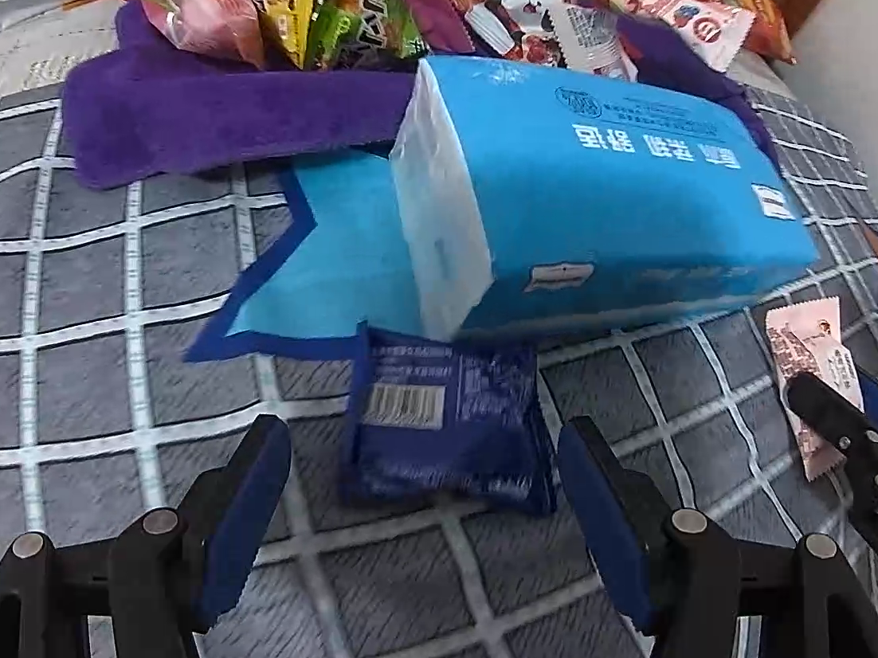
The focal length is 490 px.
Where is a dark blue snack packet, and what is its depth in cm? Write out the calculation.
Location: (439, 418)
Opposite edges: (448, 491), (459, 345)
Span in pixels = √((459 − 448)² + (491 − 345)²) = 146 px
Real span ≈ 4.1 cm
Depth = focal length × real span ÷ span in pixels = 490 × 4.1 ÷ 146 = 13.8 cm
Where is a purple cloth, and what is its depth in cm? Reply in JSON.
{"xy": [143, 109], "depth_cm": 13.8}
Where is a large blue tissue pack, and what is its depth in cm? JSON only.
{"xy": [558, 199], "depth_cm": 12.2}
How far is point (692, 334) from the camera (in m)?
0.184
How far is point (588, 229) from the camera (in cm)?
12.1
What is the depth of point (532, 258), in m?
0.113
